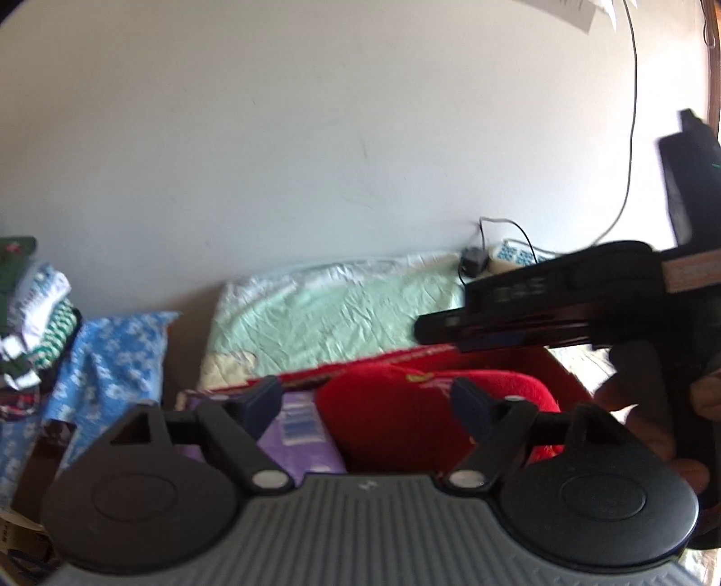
From where the camera sits, does the point at (165,101) lie nearer than the purple packet at pixel (302,433)? Answer: nope
Tell me how far into the scene the point at (451,359) sits, measured from the camera. Round it. Answer: about 26 centimeters
distance from camera to the red plush toy at pixel (406,415)? Round it. Answer: about 18 centimeters
